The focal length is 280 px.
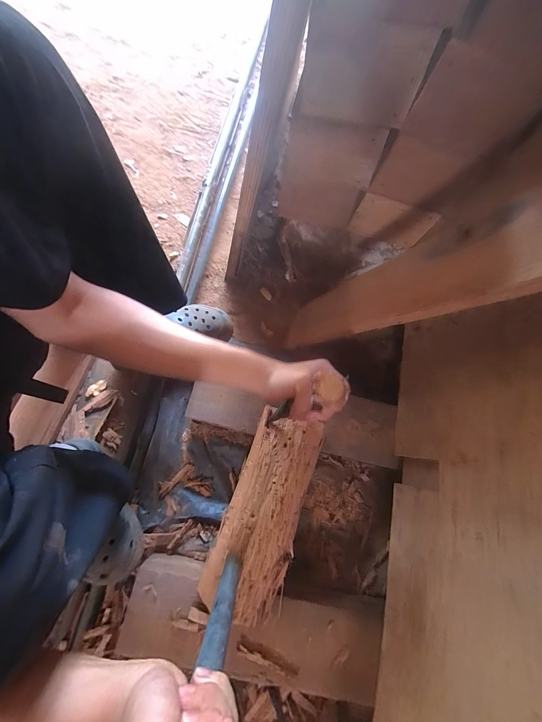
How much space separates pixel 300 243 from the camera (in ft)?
2.230

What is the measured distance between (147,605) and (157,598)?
15 millimetres

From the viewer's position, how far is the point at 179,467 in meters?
0.553

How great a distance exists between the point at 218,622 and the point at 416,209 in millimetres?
667

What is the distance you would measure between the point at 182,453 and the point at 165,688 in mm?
396

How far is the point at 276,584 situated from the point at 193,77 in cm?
139.9

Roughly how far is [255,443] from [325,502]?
0.677 feet

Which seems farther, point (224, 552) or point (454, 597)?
point (224, 552)

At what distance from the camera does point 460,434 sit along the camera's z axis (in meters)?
0.388

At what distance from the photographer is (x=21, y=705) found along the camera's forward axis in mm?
179

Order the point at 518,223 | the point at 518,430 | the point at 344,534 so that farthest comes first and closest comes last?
the point at 344,534, the point at 518,430, the point at 518,223

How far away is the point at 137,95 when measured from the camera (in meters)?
0.883

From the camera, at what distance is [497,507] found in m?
0.309

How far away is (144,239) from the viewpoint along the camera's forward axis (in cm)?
37.0

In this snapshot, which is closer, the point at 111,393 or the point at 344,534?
the point at 344,534

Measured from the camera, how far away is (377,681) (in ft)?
1.389

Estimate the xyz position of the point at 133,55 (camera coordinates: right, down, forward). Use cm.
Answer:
(-47.3, -105.1, 96.2)

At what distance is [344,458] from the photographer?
1.863 ft

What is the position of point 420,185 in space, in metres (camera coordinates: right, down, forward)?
(0.256, -0.301, 0.480)

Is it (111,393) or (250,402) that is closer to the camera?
(250,402)

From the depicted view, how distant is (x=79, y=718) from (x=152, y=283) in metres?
0.429

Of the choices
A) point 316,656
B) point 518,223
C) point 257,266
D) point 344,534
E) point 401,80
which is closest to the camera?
point 518,223

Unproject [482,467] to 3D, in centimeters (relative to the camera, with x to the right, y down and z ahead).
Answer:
(25.7, 12.9, 34.0)
